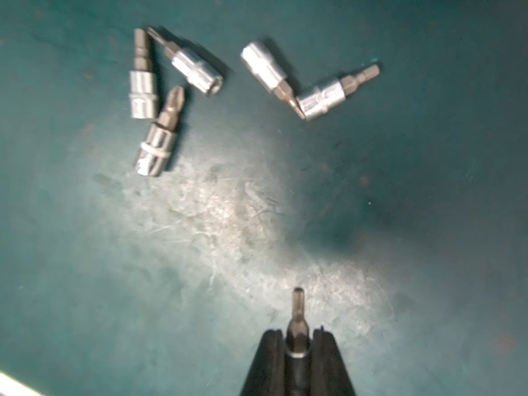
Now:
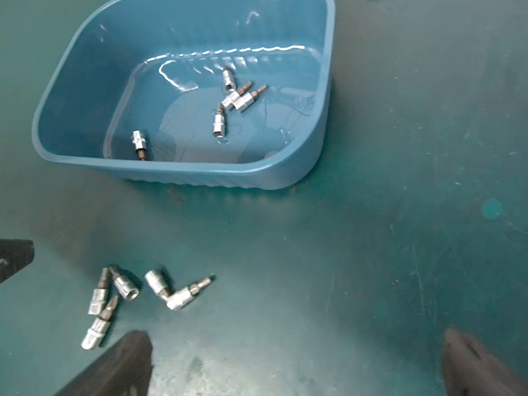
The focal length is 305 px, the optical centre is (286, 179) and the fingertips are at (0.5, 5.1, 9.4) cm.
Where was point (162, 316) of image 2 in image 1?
[279, 126]
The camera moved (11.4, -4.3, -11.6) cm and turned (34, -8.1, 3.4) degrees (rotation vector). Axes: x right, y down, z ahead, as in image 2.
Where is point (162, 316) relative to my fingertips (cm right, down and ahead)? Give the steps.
Same point in image 1: (279, 126)
Lens distortion: small
Without the rotation = (279, 126) rotated by (-34, 8.1, -3.4) degrees = (327, 315)
Parallax in x = 327 - 162 = 165 px
Pixels from centre = 327 - 286 = 41 px
Depth = (focal length × move right - pixels from centre × move ahead) / parallax = (305 × 11.4 - 41 × (-11.6)) / 165 = (3477 - (-475.6)) / 165 = 3952.6 / 165 = 24.0 cm
Right of the camera ≈ -9.8 cm
Down from the camera ≈ 10.0 cm
Offset = (right, down, depth) - fingertips = (-9.8, 10.0, 24.0) - (0.5, 5.1, 9.4) = (-10.3, 4.9, 14.6) cm
If I closed now, would that point be between the fingertips? no
